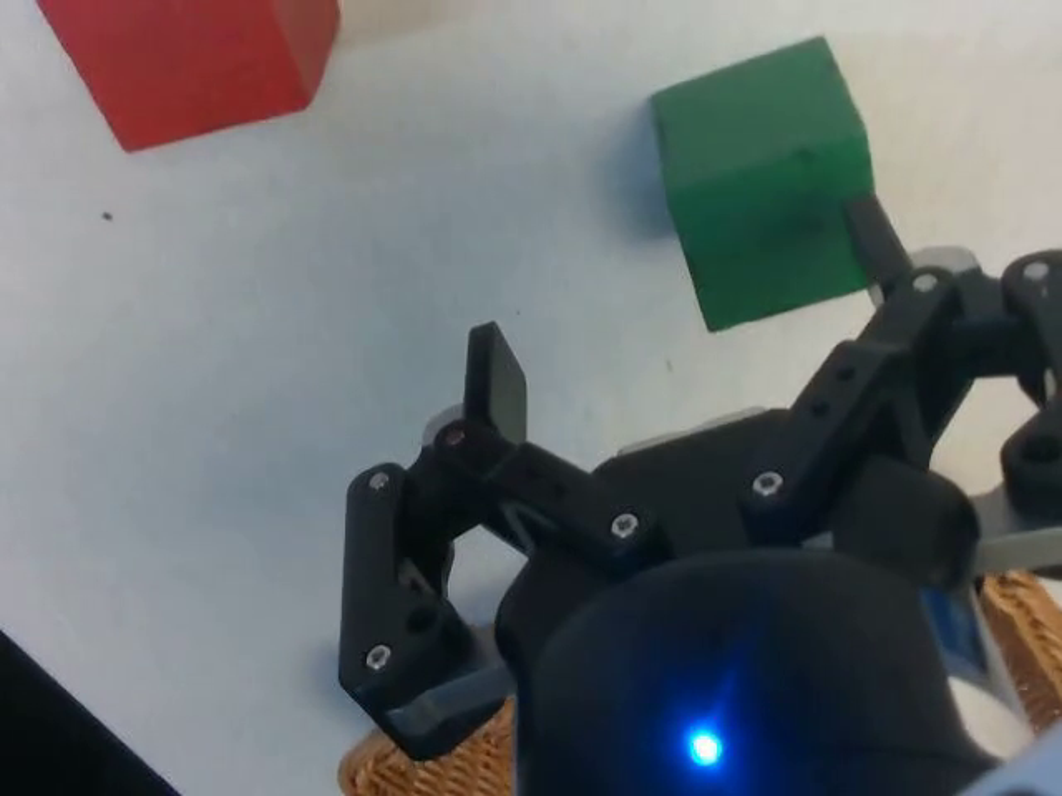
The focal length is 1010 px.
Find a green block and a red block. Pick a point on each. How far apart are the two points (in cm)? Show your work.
Green block: at (764, 178), depth ~ 24.3 cm
Red block: at (193, 57), depth ~ 22.5 cm
Difference in the image plane ~ 13.2 cm
Depth difference = 24.3 - 22.5 = 1.8 cm
Straight-line distance = sqrt(difference in the image plane**2 + depth difference**2) = sqrt(13.2**2 + 1.8**2) = 13.3 cm
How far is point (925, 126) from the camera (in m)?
0.291
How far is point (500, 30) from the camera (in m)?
0.272
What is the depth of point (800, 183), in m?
0.243
